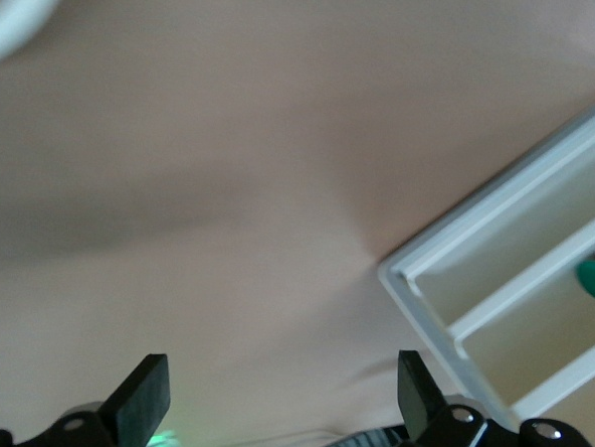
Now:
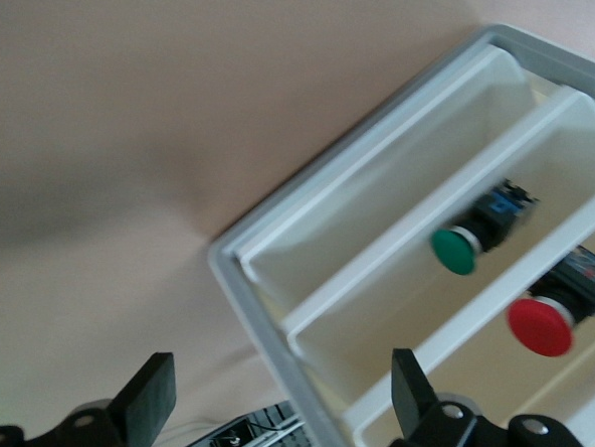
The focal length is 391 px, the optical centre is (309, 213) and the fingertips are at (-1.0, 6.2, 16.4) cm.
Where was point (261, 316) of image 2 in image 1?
[430, 323]
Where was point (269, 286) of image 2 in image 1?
[429, 301]
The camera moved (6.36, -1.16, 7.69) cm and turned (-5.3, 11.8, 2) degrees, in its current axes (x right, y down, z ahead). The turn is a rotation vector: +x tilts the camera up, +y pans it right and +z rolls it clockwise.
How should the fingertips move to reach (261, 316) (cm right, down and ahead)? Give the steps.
In image 1: (430, 323)
Lens distortion: small
Without the rotation = (430, 323) rotated by (5.3, -11.8, -2) degrees = (347, 278)
Parallax in x = 347 - 261 = 86 px
Pixels from centre = 347 - 309 = 38 px
Depth = (focal length * move right - pixels from centre * move ahead) / parallax = (391 * 6.36 - 38 * 7.69) / 86 = (2486.76 - 292.22) / 86 = 2194.54 / 86 = 25.5 cm
Right of the camera = (x - centre x) * depth / focal length = (261 - 309) * 25.5 / 391 = -3.1 cm
Down from the camera = (y - centre y) * depth / focal length = (316 - 213) * 25.5 / 391 = 6.7 cm
Offset = (right, down, depth) - fingertips = (-3.1, 6.7, 25.5) - (-1.0, 6.2, 16.4) = (-2.1, 0.5, 9.1) cm
Would the fingertips close on that exact spot? no
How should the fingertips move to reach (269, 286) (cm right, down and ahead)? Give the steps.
In image 1: (429, 301)
Lens distortion: small
Without the rotation = (429, 301) rotated by (5.3, -11.8, -2) degrees = (346, 258)
Parallax in x = 346 - 269 = 77 px
Pixels from centre = 346 - 309 = 37 px
Depth = (focal length * move right - pixels from centre * move ahead) / parallax = (391 * 6.36 - 37 * 7.69) / 77 = (2486.76 - 284.53) / 77 = 2202.23 / 77 = 28.6 cm
Right of the camera = (x - centre x) * depth / focal length = (269 - 309) * 28.6 / 391 = -2.9 cm
Down from the camera = (y - centre y) * depth / focal length = (286 - 213) * 28.6 / 391 = 5.3 cm
Offset = (right, down, depth) - fingertips = (-2.9, 5.3, 28.6) - (-1.0, 6.2, 16.4) = (-1.9, -0.9, 12.2) cm
Would the fingertips close on that exact spot? no
